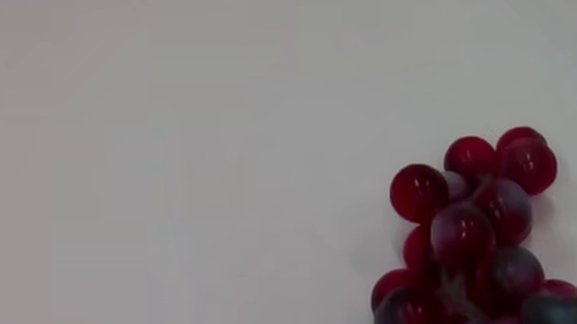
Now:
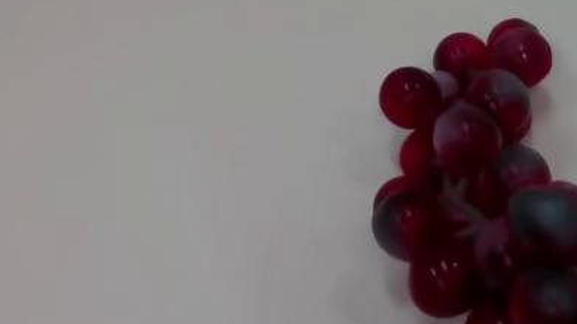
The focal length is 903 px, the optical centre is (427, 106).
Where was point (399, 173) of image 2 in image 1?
[402, 265]
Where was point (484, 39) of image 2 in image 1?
[493, 144]
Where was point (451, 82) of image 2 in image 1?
[459, 182]
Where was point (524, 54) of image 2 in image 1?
[530, 162]
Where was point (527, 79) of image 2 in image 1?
[531, 189]
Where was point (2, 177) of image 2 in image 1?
[14, 237]
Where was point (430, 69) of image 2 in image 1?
[440, 168]
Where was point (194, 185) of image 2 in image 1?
[201, 259]
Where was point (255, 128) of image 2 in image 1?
[264, 209]
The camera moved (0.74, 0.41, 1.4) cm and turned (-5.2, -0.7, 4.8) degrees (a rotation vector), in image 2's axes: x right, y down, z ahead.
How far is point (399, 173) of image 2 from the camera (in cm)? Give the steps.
In image 1: (402, 265)
Lens distortion: small
Corrected for the turn = (402, 265) rotated by (5.2, 0.7, -4.8) degrees = (423, 183)
Disparity in x = 423 - 399 = 24 px
Pixels from centre = 423 - 427 = -4 px
Depth = (focal length · move right - pixels from centre · move ahead) / disparity = (903 · 0.74 - (-4) · 1.4) / 24 = (668.22 - (-5.6)) / 24 = 673.82 / 24 = 28.1 cm
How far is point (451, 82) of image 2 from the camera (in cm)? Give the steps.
In image 1: (459, 182)
Lens distortion: small
Corrected for the turn = (459, 182) rotated by (5.2, 0.7, -4.8) degrees = (473, 97)
Disparity in x = 473 - 451 = 22 px
Pixels from centre = 473 - 427 = 46 px
Depth = (focal length · move right - pixels from centre · move ahead) / disparity = (903 · 0.74 - 46 · 1.4) / 22 = (668.22 - 64.4) / 22 = 603.82 / 22 = 27.4 cm
